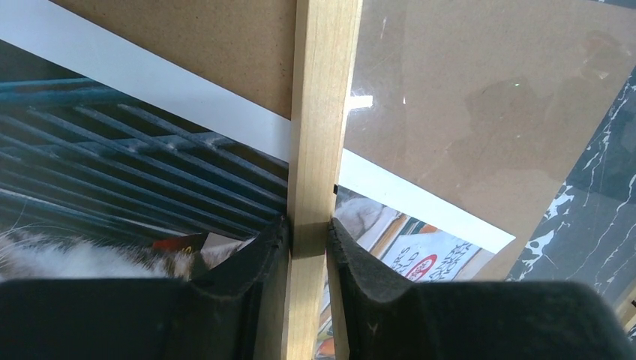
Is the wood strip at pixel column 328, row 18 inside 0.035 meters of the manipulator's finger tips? No
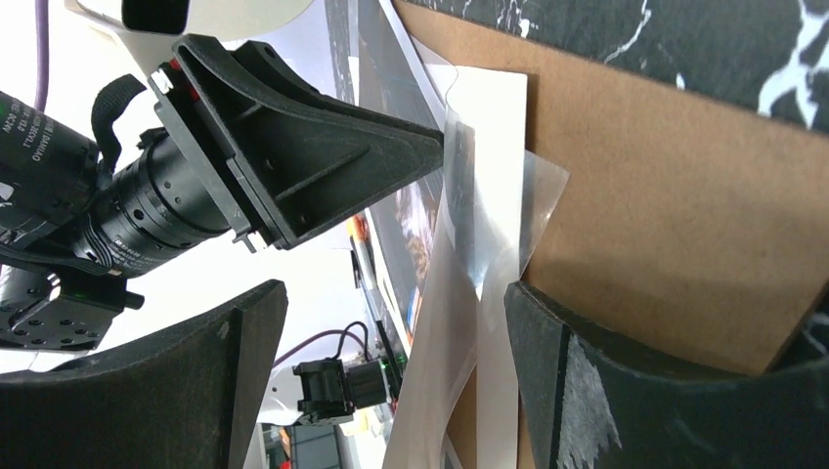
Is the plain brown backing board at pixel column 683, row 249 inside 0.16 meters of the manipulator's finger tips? Yes
